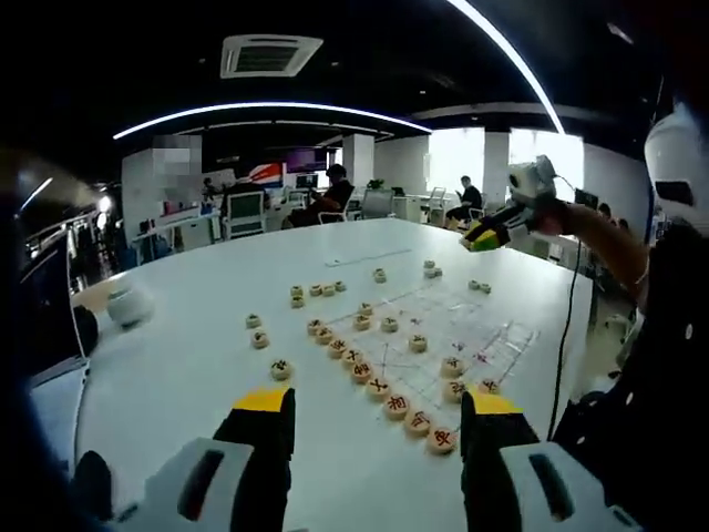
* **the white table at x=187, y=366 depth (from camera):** 9 inches
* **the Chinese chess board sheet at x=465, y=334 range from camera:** 13 inches
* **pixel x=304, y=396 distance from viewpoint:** 9 inches
